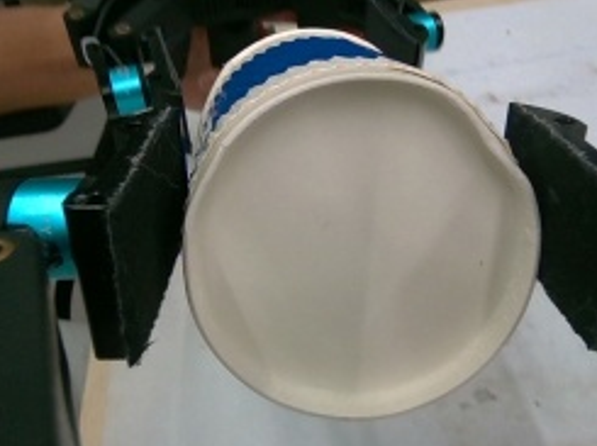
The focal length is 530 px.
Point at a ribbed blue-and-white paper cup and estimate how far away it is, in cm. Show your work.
Position in the image: (361, 223)
Edges: (191, 200), (537, 257)
Apparent span = sqrt((537 - 191)**2 + (257 - 200)**2) = 351 px
Physical span ~ 5.6 cm
Distance = focal length * physical span / apparent span = 530 * 5.6 / 351 = 8.5 cm
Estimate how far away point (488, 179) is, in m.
0.08
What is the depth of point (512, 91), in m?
0.42
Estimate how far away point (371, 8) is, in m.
0.20
